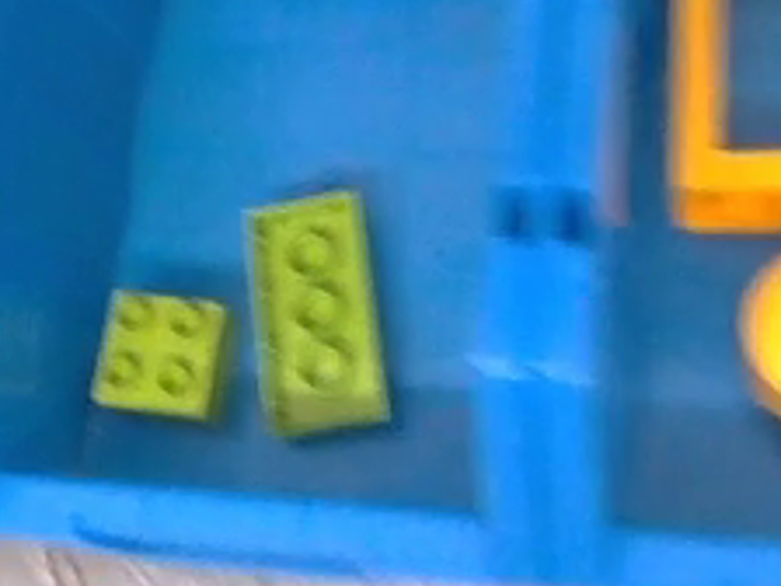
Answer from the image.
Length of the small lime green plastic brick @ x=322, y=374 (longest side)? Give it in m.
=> It comes to about 0.066 m.
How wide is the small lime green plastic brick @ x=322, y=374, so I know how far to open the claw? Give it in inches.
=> Maybe 1.3 in.
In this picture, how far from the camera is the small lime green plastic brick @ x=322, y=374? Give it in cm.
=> Approximately 36.7 cm.
